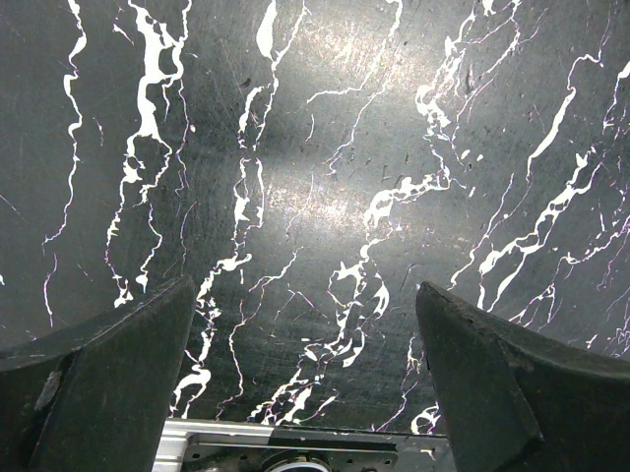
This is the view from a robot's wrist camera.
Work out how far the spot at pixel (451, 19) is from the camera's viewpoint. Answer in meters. Approximately 0.218 m.
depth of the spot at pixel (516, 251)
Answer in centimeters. It's 29.7 cm away.
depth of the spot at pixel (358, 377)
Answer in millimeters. Roughly 320 mm from the viewpoint.
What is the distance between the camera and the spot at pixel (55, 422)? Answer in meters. The camera is 0.069 m from the spot at pixel (55, 422).
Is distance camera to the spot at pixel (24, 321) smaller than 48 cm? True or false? True
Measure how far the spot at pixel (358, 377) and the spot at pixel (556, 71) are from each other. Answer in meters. Best guess: 0.262 m.
